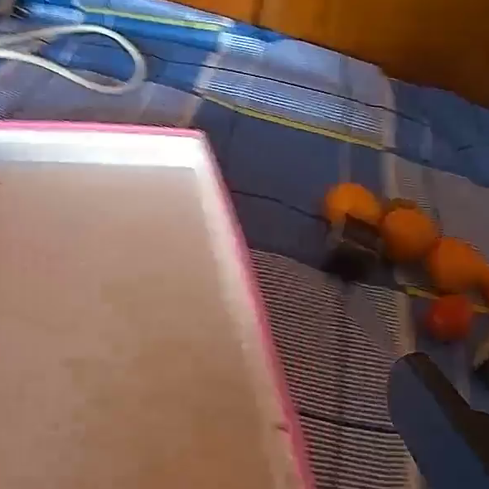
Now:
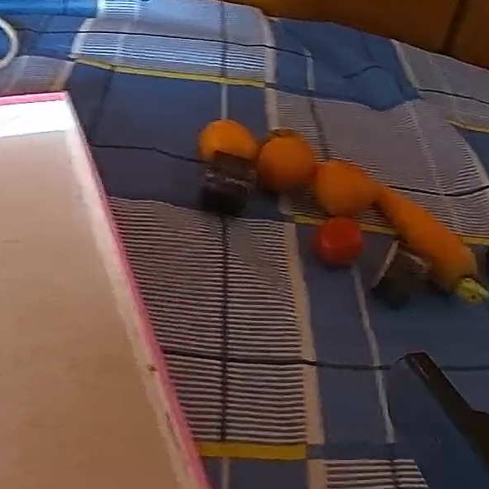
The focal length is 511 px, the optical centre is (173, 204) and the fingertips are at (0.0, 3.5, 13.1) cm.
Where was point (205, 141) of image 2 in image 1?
[333, 201]
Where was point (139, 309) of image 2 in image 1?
[272, 369]
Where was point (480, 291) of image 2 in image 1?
out of view
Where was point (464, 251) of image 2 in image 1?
out of view
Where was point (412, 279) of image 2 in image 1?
out of view
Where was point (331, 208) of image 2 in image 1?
[444, 284]
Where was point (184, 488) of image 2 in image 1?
out of view
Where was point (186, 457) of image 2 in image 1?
out of view
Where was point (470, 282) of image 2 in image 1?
out of view
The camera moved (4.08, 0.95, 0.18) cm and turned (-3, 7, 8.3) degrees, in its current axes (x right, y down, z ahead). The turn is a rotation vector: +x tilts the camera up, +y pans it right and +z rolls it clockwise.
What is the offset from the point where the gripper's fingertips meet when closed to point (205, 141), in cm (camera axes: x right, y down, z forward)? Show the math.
Match in image 1: (333, 201)
Lens distortion: too large to triangulate
Depth by eye ≈ 33.2 cm
Right of the camera = (x − centre x) × depth ÷ focal length = (205 − 173) × 33.2 ÷ 511 = 2.1 cm
Down from the camera = (y − centre y) × depth ÷ focal length = (141 − 204) × 33.2 ÷ 511 = -4.1 cm
From the fingertips = (right, down, depth) − fingertips = (2.1, -4.1, 33.2) − (0.0, 3.5, 13.1) = (2.1, -7.6, 20.1) cm
Between the fingers? no
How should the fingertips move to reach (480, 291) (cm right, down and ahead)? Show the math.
Match in image 1: out of view, so can't triangulate
Depth by eye ≈ 25.3 cm
Right of the camera ≈ 17.7 cm
Down from the camera ≈ 5.0 cm
From the fingertips = (right, down, depth) − fingertips = (17.7, 5.0, 25.3) − (0.0, 3.5, 13.1) = (17.7, 1.5, 12.2) cm
Between the fingers? no
